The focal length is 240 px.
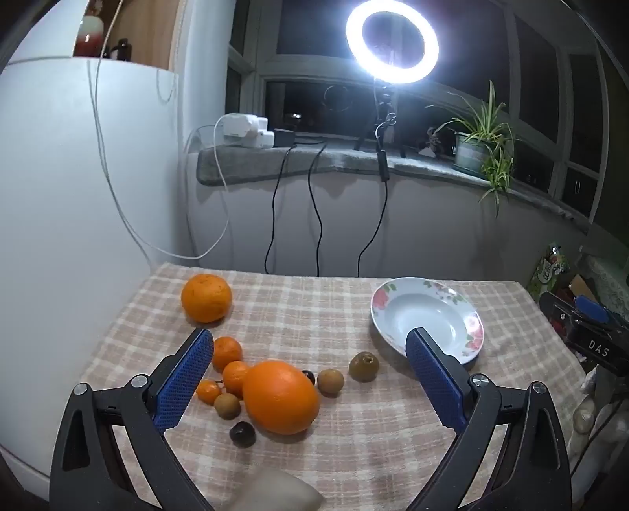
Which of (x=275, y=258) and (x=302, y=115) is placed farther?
(x=302, y=115)

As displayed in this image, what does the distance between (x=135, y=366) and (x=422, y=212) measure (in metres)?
0.647

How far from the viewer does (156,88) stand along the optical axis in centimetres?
30.2

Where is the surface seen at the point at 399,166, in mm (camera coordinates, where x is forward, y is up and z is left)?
(482, 211, -199)

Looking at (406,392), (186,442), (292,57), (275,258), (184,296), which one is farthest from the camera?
(292,57)

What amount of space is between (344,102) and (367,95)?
13.1cm

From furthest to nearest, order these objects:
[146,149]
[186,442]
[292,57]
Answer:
[292,57], [146,149], [186,442]

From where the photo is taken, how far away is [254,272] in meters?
0.637

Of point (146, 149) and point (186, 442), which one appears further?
point (146, 149)

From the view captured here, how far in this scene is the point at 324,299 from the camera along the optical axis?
0.375 m

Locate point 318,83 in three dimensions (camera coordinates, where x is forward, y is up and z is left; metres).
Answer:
(1.006, 0.920, -0.045)

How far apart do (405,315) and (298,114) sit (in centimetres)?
117.0

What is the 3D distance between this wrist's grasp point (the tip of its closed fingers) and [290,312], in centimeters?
21.9

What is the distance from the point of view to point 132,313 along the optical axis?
29.9 centimetres

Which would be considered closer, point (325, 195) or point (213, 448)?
point (213, 448)

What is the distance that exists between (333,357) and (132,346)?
0.273 m

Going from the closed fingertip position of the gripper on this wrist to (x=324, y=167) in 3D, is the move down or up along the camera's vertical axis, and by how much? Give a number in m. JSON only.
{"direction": "up", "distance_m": 0.233}

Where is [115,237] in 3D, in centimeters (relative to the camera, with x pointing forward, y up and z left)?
(29.0, 3.7, 30.7)

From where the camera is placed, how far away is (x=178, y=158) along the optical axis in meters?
0.464

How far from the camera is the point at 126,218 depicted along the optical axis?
31.3cm

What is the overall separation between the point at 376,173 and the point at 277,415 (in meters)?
0.489

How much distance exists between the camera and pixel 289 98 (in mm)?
1058

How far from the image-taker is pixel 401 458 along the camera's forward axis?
16.4 centimetres

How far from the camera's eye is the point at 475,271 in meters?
0.640

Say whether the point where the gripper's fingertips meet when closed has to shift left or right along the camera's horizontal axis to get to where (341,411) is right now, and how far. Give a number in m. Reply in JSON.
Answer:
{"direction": "right", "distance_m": 0.033}

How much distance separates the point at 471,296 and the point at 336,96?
115.1 centimetres

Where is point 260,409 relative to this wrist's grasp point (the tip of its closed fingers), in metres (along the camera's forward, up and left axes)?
(0.042, -0.089, 0.041)
